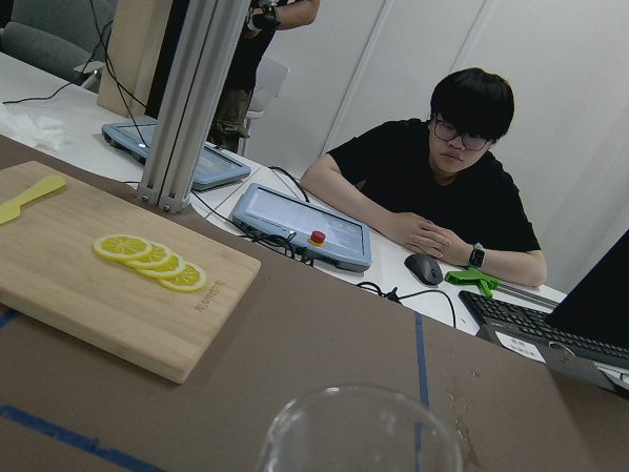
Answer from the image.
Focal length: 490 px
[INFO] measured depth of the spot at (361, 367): 0.540 meters
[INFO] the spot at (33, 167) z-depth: 0.617 meters
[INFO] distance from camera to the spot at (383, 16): 2.302 meters
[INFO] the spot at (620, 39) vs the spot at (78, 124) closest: the spot at (78, 124)
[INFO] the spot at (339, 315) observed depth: 0.620 meters
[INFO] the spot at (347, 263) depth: 0.965 meters
